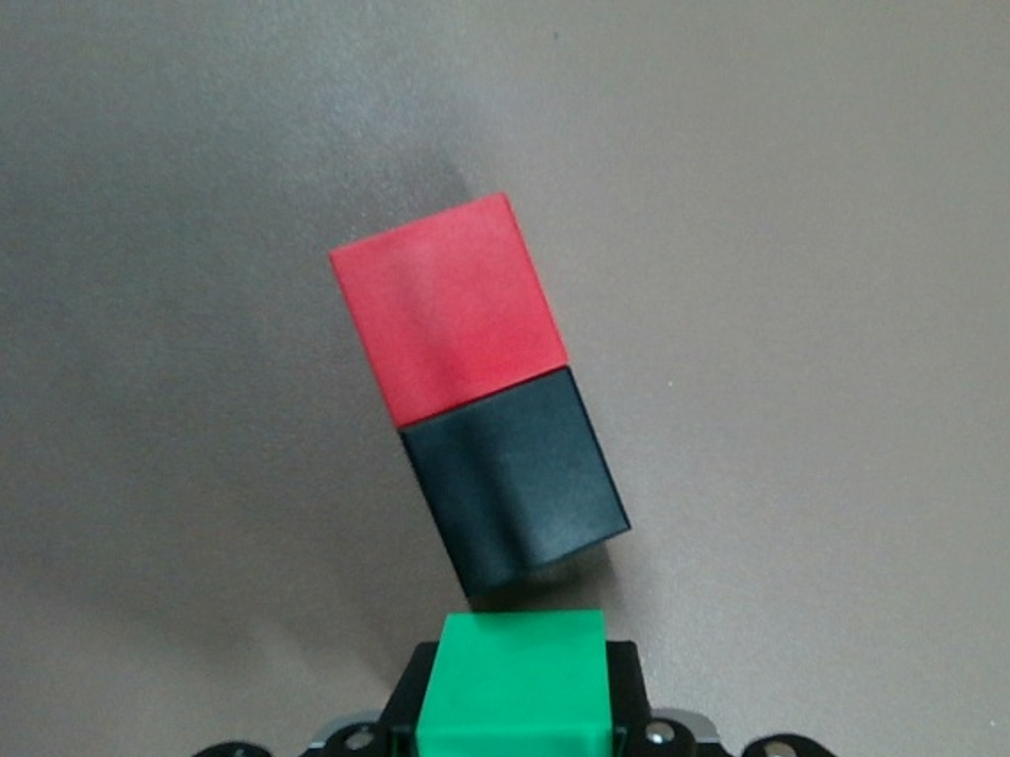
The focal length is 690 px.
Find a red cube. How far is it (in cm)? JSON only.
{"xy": [452, 319], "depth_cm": 12.3}
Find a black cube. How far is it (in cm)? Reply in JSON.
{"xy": [514, 488], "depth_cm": 12.5}
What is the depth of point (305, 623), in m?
0.154
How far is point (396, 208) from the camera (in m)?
0.159
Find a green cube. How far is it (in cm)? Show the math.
Location: (518, 745)
Edge pixels: (417, 731), (612, 731)
Apparent size = 612 − 417 = 195 px
Actual size ≈ 3.3 cm
Depth = focal length × actual size ÷ apparent size = 690 × 3.3 ÷ 195 = 11.7 cm
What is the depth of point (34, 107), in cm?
14.7
